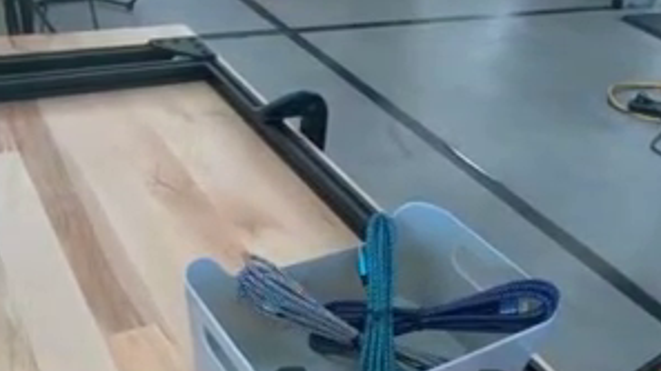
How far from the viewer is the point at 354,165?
2444 mm

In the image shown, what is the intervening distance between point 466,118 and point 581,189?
56.5 cm

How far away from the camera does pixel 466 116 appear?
288.2cm

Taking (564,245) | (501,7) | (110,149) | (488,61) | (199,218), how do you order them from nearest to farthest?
(199,218) → (110,149) → (564,245) → (488,61) → (501,7)

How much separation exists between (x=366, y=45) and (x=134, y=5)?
1.08 meters

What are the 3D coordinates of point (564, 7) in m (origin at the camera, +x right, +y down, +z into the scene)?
(1.321, -0.994, 4.250)

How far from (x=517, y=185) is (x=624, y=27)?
210.0 cm

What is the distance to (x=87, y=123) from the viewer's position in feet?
2.25

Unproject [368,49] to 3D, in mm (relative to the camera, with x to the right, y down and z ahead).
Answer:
(169, -599, 3350)

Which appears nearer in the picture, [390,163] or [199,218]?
[199,218]

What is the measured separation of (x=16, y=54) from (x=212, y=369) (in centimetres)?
51.7

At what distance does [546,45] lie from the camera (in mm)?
3698

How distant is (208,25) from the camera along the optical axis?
3.34 meters

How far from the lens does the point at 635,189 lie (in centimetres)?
254.7

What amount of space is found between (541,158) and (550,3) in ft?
6.42

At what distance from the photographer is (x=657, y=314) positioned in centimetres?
195.7

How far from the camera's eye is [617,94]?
3.26 m

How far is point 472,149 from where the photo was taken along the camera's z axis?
8.689 ft

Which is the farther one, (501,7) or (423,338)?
(501,7)

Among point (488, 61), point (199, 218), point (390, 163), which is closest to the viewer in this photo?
point (199, 218)

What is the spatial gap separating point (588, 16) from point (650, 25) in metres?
0.36

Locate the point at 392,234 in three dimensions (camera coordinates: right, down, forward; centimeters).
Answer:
(4.0, 3.3, 47.2)

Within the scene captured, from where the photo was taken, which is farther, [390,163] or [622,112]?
[622,112]
